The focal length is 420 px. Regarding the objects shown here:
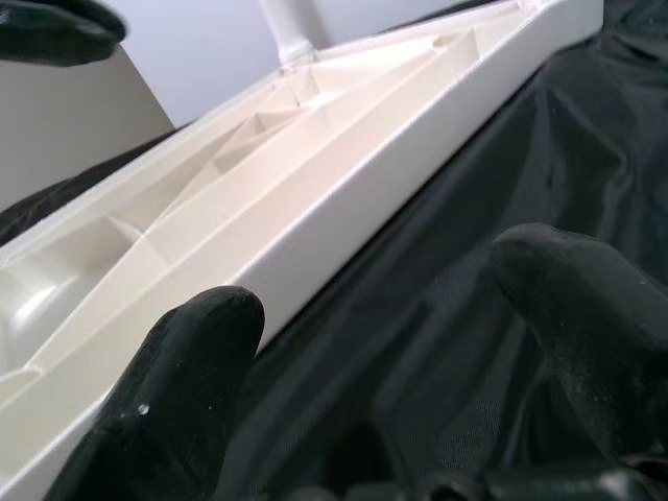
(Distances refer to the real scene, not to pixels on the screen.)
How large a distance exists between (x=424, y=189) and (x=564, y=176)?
0.060m

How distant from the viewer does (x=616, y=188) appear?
0.503 feet

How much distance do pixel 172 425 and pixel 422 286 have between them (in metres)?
0.108

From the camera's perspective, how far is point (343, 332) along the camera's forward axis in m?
0.150

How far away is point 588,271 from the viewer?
72 millimetres

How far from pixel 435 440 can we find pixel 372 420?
0.020 m

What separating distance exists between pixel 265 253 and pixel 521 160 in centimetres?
12.1

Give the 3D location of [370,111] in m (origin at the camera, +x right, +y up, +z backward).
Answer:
(0.018, 0.069, -0.218)

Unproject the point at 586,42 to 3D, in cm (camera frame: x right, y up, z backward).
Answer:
(15.1, 12.2, -25.4)

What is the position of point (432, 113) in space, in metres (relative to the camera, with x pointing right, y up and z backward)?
(0.046, 0.062, -0.198)

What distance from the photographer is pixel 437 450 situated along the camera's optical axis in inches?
4.41

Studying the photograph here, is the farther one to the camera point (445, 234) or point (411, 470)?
point (445, 234)

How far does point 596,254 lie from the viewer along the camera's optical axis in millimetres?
75

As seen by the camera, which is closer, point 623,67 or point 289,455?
point 289,455

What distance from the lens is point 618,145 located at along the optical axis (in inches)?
6.62

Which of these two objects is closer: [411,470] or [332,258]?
[411,470]

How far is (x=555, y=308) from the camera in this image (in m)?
0.078

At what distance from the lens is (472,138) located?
0.221 meters

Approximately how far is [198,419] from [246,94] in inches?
15.34

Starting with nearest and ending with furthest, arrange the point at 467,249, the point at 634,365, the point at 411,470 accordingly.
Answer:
the point at 634,365 < the point at 411,470 < the point at 467,249

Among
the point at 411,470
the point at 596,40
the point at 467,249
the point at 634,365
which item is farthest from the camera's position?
the point at 596,40

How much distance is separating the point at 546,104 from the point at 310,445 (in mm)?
191

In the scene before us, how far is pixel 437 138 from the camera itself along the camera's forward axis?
204 mm
